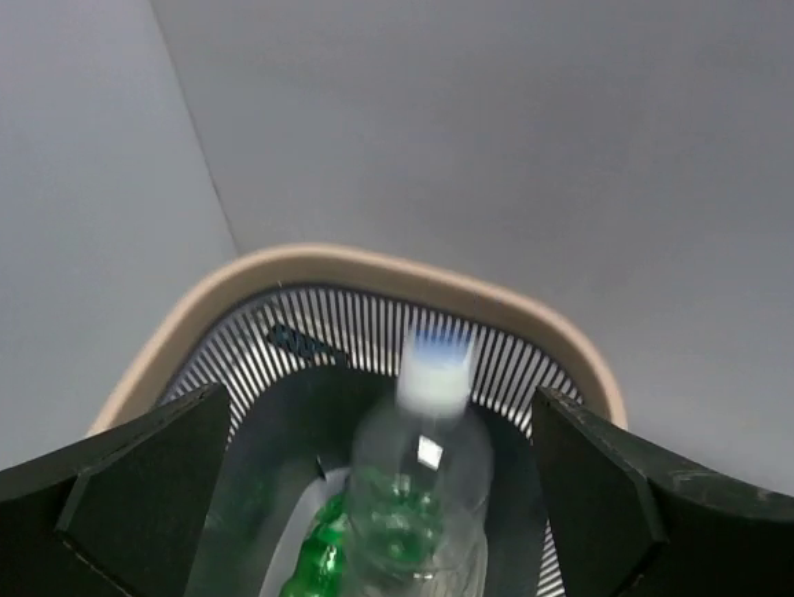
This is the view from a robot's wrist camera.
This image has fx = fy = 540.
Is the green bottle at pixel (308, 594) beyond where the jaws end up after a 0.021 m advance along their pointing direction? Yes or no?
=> no
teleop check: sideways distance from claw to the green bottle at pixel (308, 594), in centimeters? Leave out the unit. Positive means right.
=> -5.4
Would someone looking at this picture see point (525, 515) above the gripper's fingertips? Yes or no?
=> no
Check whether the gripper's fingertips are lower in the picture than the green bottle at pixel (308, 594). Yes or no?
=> no
